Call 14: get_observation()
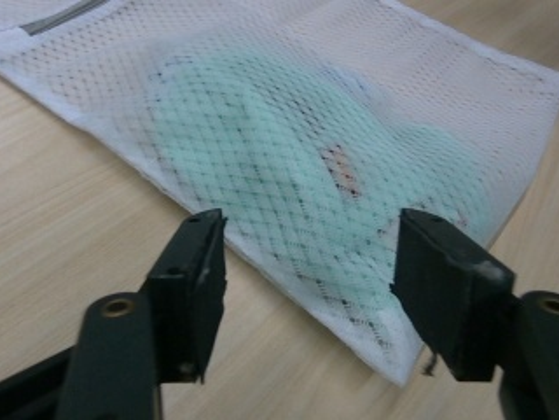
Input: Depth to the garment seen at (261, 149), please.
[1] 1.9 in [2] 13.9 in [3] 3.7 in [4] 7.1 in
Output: 4
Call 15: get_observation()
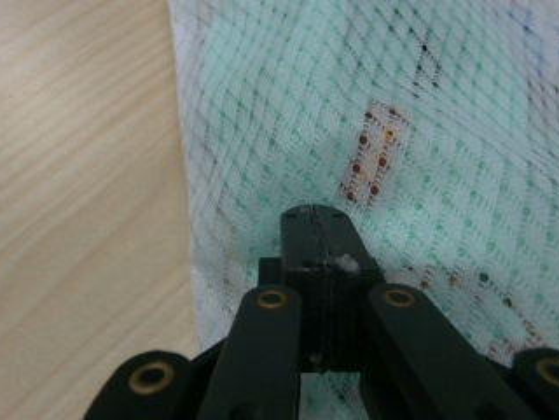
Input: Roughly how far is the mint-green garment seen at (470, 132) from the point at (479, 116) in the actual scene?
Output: 0.4 in
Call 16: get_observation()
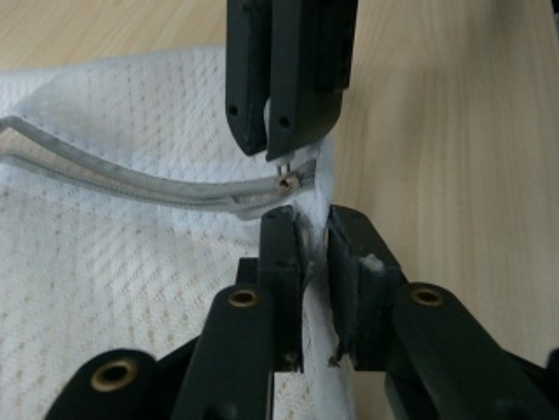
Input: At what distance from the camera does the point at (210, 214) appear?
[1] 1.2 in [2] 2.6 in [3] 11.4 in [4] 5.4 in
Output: 4
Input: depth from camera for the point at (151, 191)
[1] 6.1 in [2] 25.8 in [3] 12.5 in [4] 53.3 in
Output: 1
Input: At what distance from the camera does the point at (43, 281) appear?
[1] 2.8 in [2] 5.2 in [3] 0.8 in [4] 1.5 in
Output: 2
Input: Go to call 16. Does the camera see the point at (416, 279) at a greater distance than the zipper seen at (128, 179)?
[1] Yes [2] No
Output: 2
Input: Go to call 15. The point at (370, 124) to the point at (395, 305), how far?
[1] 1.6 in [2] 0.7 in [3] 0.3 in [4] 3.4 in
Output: 4
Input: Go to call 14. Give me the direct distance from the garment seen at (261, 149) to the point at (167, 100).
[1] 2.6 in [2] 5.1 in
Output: 1
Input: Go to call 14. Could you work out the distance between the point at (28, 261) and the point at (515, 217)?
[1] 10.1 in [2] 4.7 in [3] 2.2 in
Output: 1
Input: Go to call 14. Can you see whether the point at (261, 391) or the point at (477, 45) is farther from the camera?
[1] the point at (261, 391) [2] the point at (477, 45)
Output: 2
